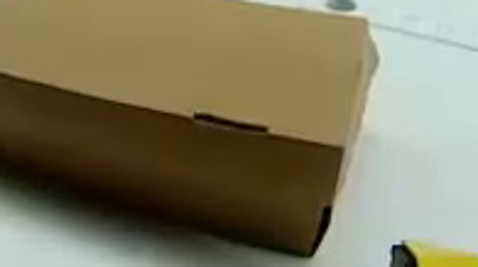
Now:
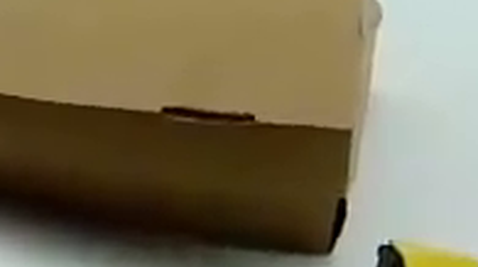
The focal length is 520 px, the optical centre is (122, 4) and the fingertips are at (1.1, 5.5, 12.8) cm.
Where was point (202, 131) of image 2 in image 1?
[220, 136]
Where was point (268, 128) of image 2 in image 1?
[277, 140]
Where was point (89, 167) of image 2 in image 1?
[115, 158]
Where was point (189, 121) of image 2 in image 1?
[212, 126]
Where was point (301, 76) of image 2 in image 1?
[303, 101]
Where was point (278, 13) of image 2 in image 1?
[291, 48]
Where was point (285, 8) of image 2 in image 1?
[293, 44]
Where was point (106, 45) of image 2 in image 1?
[142, 56]
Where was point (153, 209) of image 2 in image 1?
[166, 201]
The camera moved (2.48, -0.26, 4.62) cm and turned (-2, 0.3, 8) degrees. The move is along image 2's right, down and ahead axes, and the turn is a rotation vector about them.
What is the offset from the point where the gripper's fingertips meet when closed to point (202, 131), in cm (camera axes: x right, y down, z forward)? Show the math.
In image 1: (220, 136)
Lens distortion: too large to triangulate
Estimated depth ≈ 21.3 cm
Right of the camera ≈ 3.4 cm
Down from the camera ≈ 5.3 cm
Offset = (right, down, depth) - fingertips = (3.4, 5.3, 21.3) - (1.1, 5.5, 12.8) = (2.3, -0.2, 8.5) cm
If I closed now, would that point be between the fingertips? no
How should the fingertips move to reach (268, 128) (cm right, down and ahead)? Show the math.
In image 1: (277, 140)
Lens distortion: too large to triangulate
Estimated depth ≈ 19.9 cm
Right of the camera ≈ 5.9 cm
Down from the camera ≈ 5.0 cm
Offset = (right, down, depth) - fingertips = (5.9, 5.0, 19.9) - (1.1, 5.5, 12.8) = (4.8, -0.5, 7.1) cm
If I closed now, would that point be between the fingertips? no
